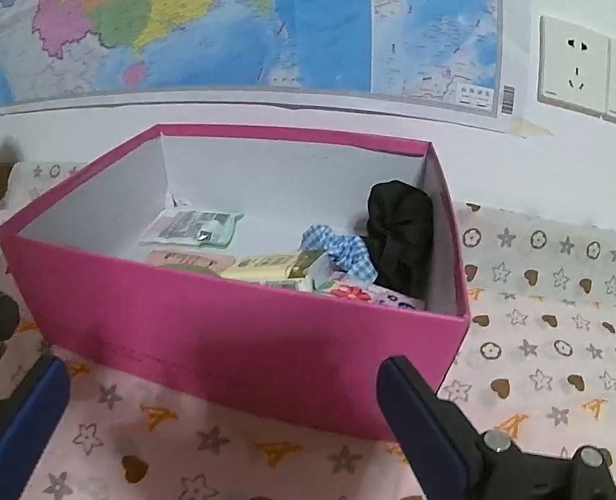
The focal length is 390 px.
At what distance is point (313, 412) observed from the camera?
216mm

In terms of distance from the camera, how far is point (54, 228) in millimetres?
266

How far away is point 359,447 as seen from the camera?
21.5cm

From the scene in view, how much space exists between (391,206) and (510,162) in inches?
6.40

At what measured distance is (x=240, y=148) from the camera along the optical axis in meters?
0.395

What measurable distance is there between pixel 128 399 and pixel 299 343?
131 mm

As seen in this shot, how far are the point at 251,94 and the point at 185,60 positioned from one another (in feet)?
0.287

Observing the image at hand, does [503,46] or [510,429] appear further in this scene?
[503,46]

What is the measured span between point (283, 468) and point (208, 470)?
4.2 cm

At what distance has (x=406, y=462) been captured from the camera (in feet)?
0.670

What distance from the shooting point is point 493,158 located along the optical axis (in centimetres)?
37.2

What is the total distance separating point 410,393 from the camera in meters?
0.095

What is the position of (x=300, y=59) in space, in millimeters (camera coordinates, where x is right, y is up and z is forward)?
(0, 192, 367)

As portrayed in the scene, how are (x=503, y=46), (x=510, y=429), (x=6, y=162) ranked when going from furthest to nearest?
(x=6, y=162) → (x=503, y=46) → (x=510, y=429)

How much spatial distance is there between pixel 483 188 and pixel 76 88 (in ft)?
1.697

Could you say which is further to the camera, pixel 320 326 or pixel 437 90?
pixel 437 90

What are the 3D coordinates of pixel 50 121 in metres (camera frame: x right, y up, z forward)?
(-0.367, 0.194, 0.464)

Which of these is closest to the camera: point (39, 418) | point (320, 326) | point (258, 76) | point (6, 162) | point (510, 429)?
point (39, 418)

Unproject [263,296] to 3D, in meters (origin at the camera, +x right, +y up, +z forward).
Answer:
(-0.020, -0.021, 0.176)

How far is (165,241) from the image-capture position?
1.244ft

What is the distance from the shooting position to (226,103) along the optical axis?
40.7 centimetres

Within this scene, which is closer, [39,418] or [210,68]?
[39,418]

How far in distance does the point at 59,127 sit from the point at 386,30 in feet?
1.495
